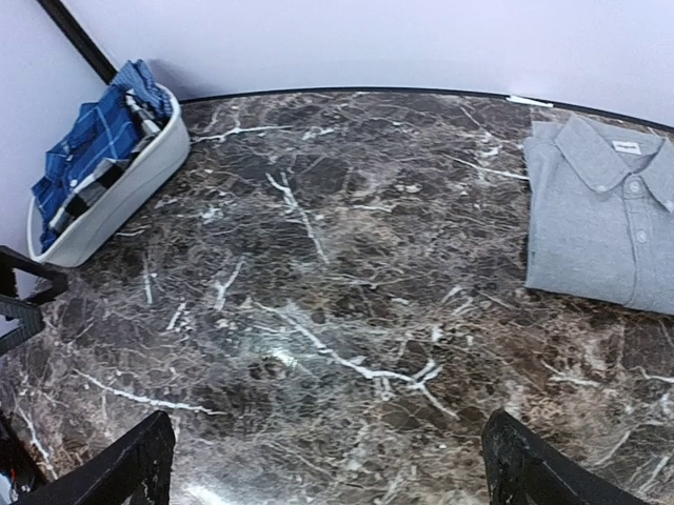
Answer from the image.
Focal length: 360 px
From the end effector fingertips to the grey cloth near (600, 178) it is 0.357 meters.
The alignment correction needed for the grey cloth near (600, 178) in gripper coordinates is 0.272 meters right and 0.032 meters up.
